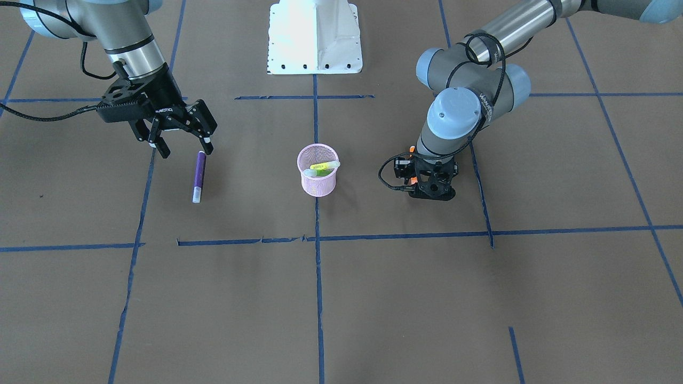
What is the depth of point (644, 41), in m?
1.140
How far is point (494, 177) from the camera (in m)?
0.920
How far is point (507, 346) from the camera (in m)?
0.754
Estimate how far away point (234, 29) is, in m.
1.081
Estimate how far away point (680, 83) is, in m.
1.072
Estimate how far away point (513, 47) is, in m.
0.743
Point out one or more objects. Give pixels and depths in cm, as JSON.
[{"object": "purple highlighter pen", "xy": [200, 169], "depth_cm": 88.1}, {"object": "yellow highlighter pen", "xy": [322, 166], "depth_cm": 83.6}, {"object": "pink mesh pen holder", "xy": [311, 154], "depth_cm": 85.7}]
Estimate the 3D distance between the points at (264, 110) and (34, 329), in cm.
68.1
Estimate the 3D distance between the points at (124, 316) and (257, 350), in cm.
28.5
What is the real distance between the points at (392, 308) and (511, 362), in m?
0.256
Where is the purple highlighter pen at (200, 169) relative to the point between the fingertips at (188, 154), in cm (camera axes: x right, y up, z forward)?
-4.2, -1.9, 16.6
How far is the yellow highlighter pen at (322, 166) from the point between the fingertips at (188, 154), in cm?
28.1
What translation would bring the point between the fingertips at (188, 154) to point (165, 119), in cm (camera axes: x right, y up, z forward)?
-1.4, 5.5, -6.5
